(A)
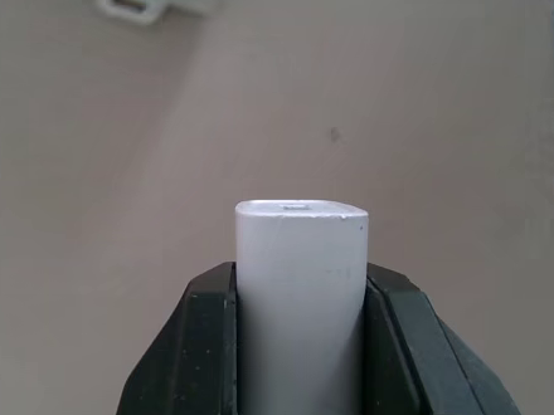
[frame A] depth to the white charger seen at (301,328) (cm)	7.9
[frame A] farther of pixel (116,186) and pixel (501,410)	pixel (116,186)
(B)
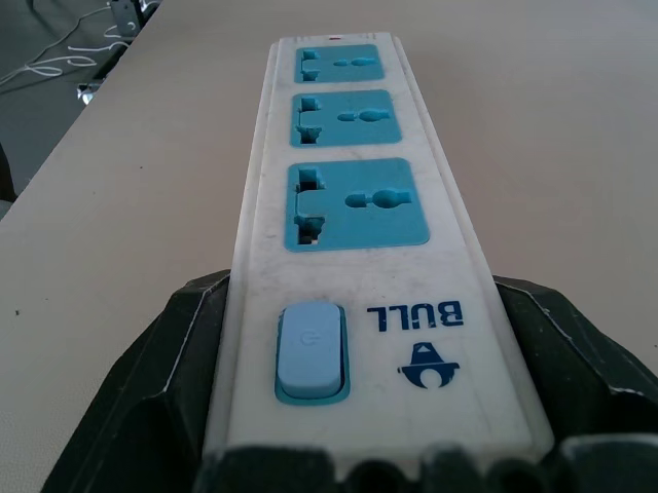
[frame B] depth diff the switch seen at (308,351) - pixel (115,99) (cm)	-14.3
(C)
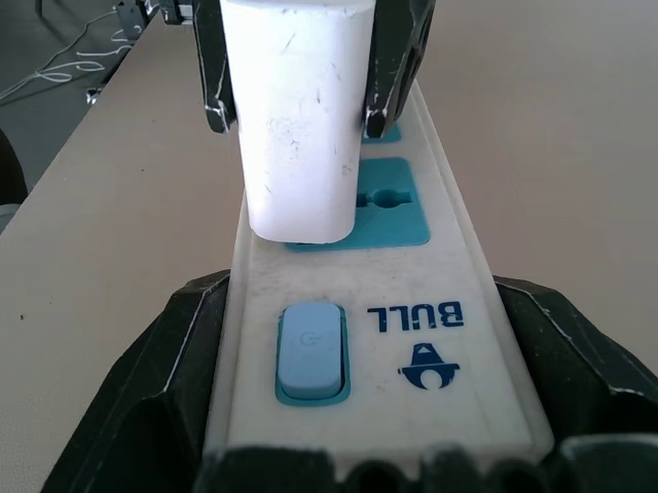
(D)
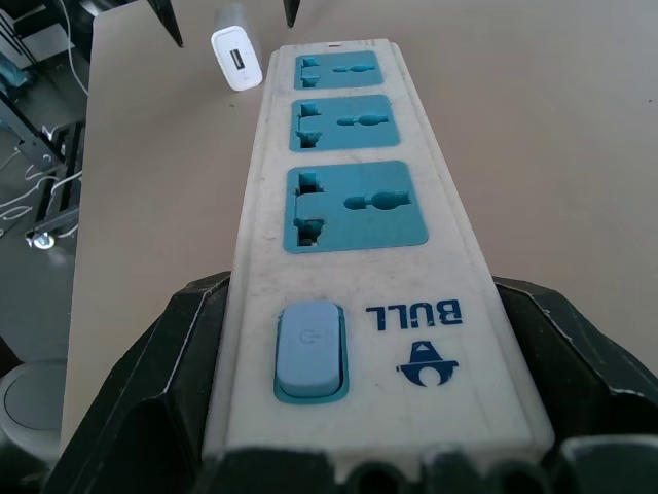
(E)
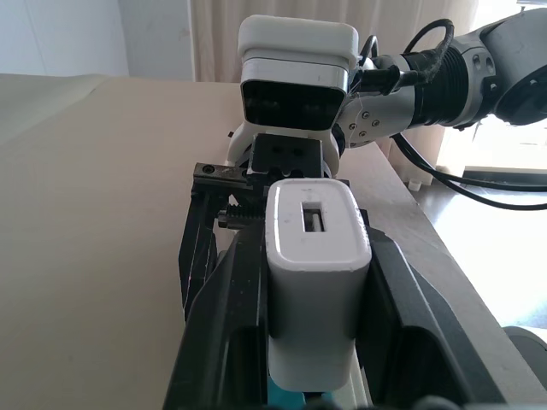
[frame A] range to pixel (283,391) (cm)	8.0
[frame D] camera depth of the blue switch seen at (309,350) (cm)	6.8
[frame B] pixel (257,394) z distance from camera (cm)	6.9
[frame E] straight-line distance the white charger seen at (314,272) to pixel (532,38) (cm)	26.7
